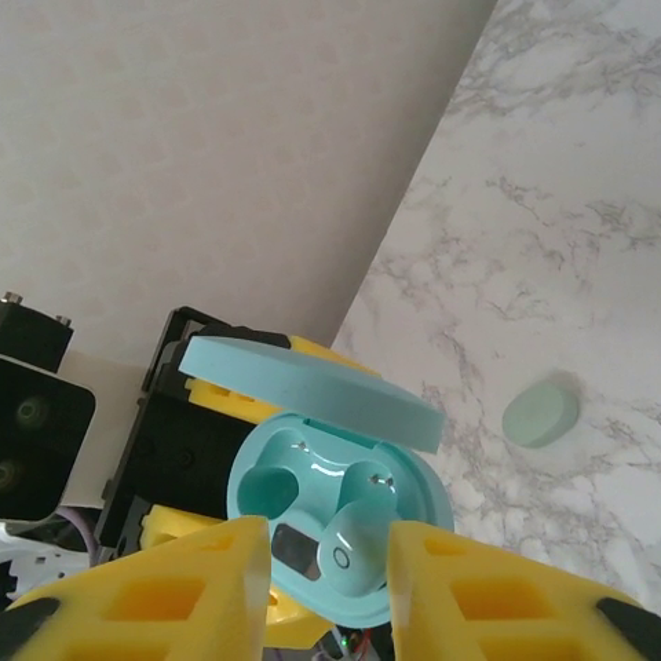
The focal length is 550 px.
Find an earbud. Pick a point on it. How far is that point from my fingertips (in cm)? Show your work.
Where the fingertips would meet: pixel (328, 541), depth ~ 9.3 cm
Earbud: pixel (351, 551), depth ~ 10.7 cm
Ahead = object depth - fingertip depth = 10.7 - 9.3 = 1.4 cm
Right of the fingertips ~ 0.5 cm
Down from the fingertips ~ 0.7 cm
Straight-line distance = sqrt(ahead**2 + right**2 + down**2) = sqrt(1.4**2 + 0.5**2 + 0.7**2) = 1.6 cm
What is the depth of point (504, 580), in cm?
7.0
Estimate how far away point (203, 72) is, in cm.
61.8
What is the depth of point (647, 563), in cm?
35.1
